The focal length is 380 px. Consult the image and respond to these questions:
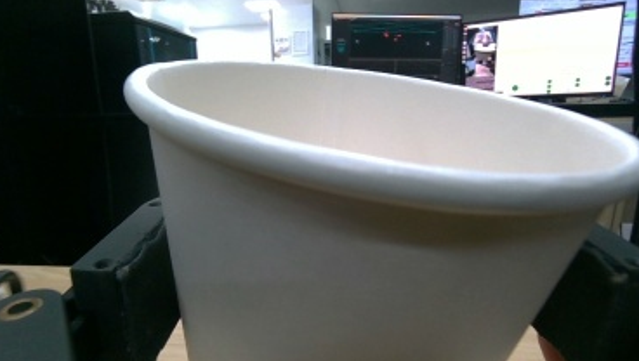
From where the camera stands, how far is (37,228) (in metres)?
1.28

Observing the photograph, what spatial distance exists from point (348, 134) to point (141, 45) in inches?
59.90

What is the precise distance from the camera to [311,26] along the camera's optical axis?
15.543ft

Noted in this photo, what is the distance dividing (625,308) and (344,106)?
0.281 ft

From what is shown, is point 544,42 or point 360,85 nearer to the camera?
point 360,85

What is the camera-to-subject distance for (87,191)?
4.316 ft

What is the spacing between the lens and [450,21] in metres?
1.75

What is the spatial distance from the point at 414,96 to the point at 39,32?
4.776ft

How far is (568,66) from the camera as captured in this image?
65.25 inches

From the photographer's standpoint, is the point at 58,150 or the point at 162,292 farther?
the point at 58,150

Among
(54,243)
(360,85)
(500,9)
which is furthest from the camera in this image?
(500,9)

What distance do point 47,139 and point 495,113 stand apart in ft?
4.96

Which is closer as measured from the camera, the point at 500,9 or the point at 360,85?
the point at 360,85

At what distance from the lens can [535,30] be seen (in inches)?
65.88

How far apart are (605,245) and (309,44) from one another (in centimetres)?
502.5

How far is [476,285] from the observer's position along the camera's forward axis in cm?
4.8

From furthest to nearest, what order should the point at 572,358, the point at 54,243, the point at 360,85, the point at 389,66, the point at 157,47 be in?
1. the point at 389,66
2. the point at 157,47
3. the point at 54,243
4. the point at 360,85
5. the point at 572,358

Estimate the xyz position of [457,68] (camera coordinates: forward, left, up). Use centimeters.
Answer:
(180.3, -65.2, 52.9)

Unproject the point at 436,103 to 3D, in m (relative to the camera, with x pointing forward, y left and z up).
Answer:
(0.111, -0.034, 0.022)

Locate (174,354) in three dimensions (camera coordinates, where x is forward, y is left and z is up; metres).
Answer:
(0.307, 0.121, -0.145)

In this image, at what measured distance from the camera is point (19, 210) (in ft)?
3.95

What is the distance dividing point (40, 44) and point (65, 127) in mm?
262

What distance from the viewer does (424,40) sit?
176.2cm
